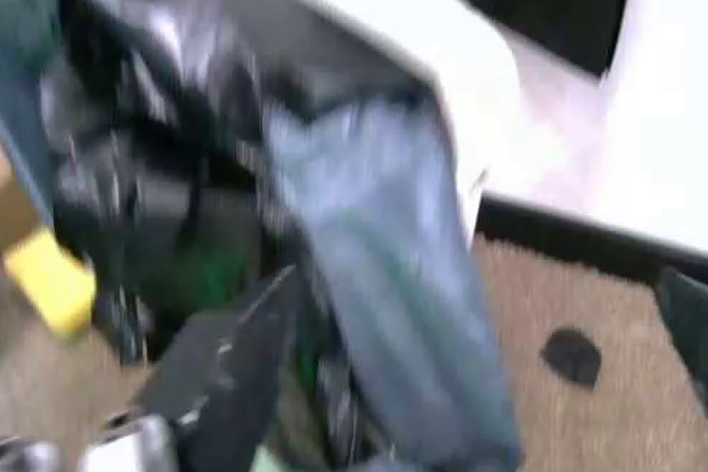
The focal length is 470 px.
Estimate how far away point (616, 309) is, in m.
0.554
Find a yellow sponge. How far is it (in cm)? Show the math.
Position in the image: (51, 277)
Opposite edges: (24, 239), (87, 322)
Span in pixels = √((87 - 24)² + (322 - 239)²) = 104 px
Actual span ≈ 11.4 cm
Distance from the camera = focal length · actual span / span in pixels = 470 · 11.4 / 104 = 51.5 cm
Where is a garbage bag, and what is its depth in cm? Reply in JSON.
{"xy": [221, 75], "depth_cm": 17.7}
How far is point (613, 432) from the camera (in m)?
0.462
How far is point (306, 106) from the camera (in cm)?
16.5
